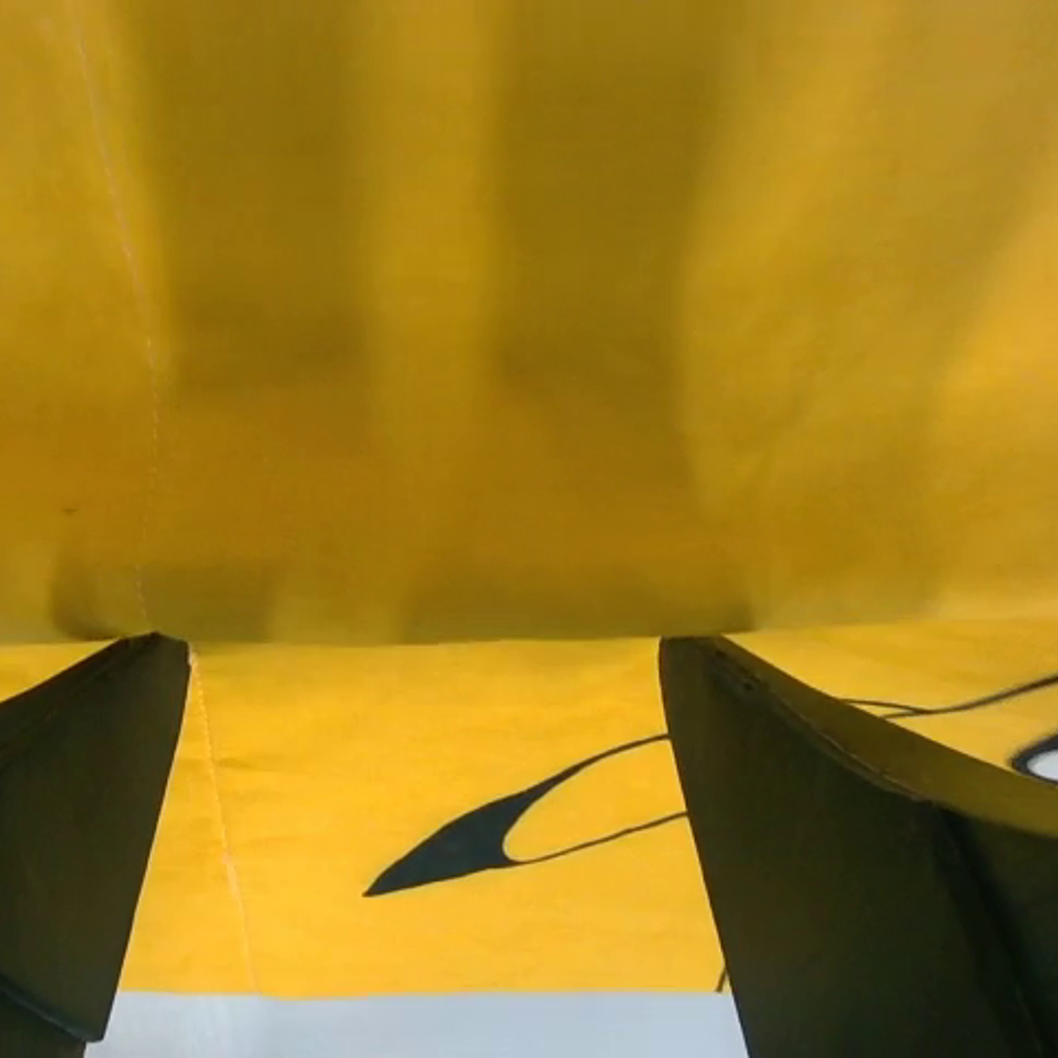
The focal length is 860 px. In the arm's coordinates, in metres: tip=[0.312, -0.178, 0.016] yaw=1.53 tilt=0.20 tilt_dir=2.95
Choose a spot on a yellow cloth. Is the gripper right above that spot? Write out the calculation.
Yellow cloth: pixel (322, 320)
Where the gripper would land: (419, 630)
Offset right in the image ≈ -0.011 m
Offset up in the image ≈ 0.060 m
Image right, in the arm's axes = (cos(yaw), sin(yaw)) = (cos(1.53), sin(1.53)) = (0.041, 0.999)
Image up, in the arm's axes = (-sin(yaw), cos(yaw)) = (-0.999, 0.041)
Move = offset right · image right + offset up · image up = -0.011 · (0.041, 0.999) + 0.060 · (-0.999, 0.041) = (-0.060, -0.009) m
Target = tip + move = (0.312, -0.178) + (-0.060, -0.009) = (0.252, -0.187) m
Distance to move = √((-0.060)² + (-0.009)²) = 0.061 m
Lined up (within 0.02 m)? 0.061 ≥ 0.02, so no
